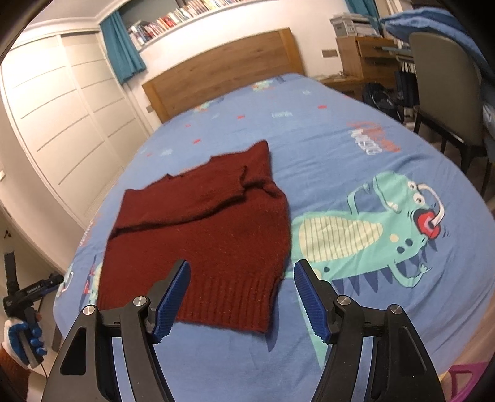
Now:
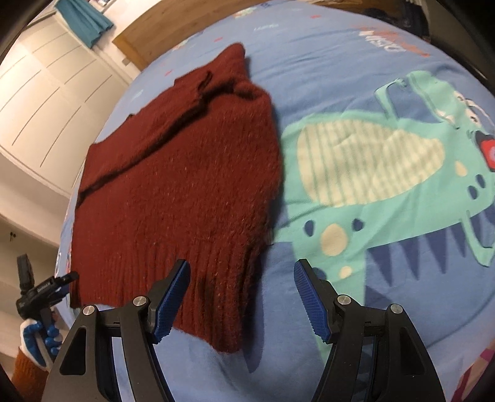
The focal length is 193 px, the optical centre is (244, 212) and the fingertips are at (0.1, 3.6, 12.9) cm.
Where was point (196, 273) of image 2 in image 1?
[243, 292]
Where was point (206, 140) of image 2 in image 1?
[247, 220]
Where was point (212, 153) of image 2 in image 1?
[251, 229]
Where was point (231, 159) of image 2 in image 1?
[264, 234]
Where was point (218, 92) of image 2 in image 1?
[253, 185]
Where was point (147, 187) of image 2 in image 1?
[201, 242]
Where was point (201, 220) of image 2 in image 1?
[247, 266]
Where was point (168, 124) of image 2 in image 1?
[217, 201]
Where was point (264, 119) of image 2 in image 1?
[283, 214]
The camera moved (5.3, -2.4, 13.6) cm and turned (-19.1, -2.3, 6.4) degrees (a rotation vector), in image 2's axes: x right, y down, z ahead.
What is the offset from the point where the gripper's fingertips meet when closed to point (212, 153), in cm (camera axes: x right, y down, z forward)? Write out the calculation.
Same point in image 1: (251, 229)
Lens distortion: small
With the camera's turn undone = (251, 229) rotated by (19.1, 2.3, -6.4) degrees = (257, 162)
Disparity in x = 257 - 212 = 45 px
Pixels from centre = 257 - 244 = 13 px
Depth = (focal length · move right - pixels from centre · move ahead) / disparity = (193 · 5.3 - 13 · 13.6) / 45 = (1022.9 - 176.8) / 45 = 846.1 / 45 = 18.8 cm
Right of the camera ≈ -3.2 cm
Down from the camera ≈ -5.9 cm
Offset = (right, down, depth) - fingertips = (-3.2, -5.9, 18.8) - (0.1, 3.6, 12.9) = (-3.3, -9.5, 5.9) cm
Would the fingertips close on that exact spot? no
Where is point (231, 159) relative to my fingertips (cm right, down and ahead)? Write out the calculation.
Same point in image 1: (264, 234)
Lens distortion: small
With the camera's turn undone = (264, 234) rotated by (19.1, 2.3, -6.4) degrees = (271, 166)
Disparity in x = 271 - 231 = 40 px
Pixels from centre = 271 - 244 = 27 px
Depth = (focal length · move right - pixels from centre · move ahead) / disparity = (193 · 5.3 - 27 · 13.6) / 40 = (1022.9 - 367.2) / 40 = 655.7 / 40 = 16.4 cm
Right of the camera = (x - centre x) · depth / focal length = (231 - 244) · 16.4 / 193 = -1.1 cm
Down from the camera = (y - centre y) · depth / focal length = (159 - 212) · 16.4 / 193 = -4.5 cm
Offset = (right, down, depth) - fingertips = (-1.1, -4.5, 16.4) - (0.1, 3.6, 12.9) = (-1.2, -8.1, 3.5) cm
Would the fingertips close on that exact spot? no
